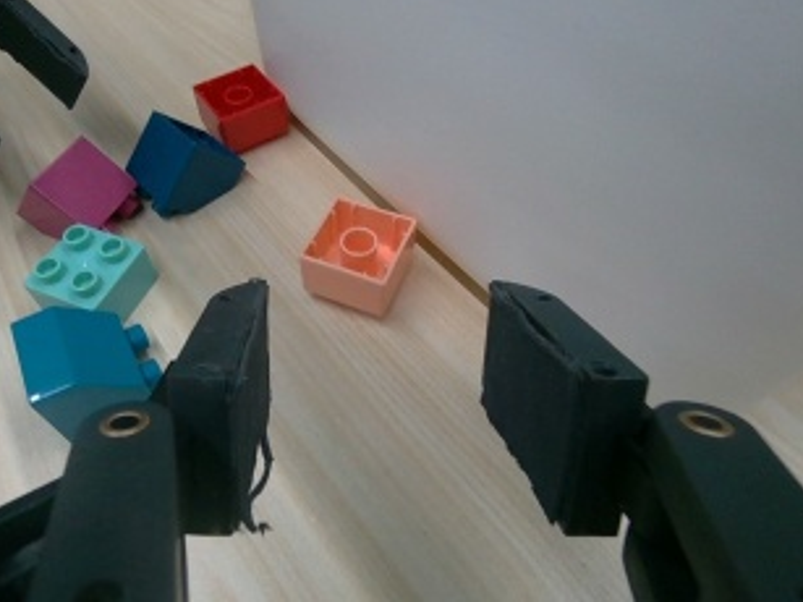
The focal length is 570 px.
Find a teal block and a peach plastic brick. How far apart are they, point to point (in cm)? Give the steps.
Teal block: pixel (92, 276), depth: about 19.6 cm
Peach plastic brick: pixel (359, 255), depth: about 19.3 cm
Gap across the image: about 9.2 cm
Depth gap = 19.6 - 19.3 = 0.3 cm
Distance = sqrt(gap across the image^2 + depth gap^2) = sqrt(9.2^2 + 0.3^2) = 9.2 cm
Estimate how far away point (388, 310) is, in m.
0.207
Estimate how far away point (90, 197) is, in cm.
22.3
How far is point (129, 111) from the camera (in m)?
0.286
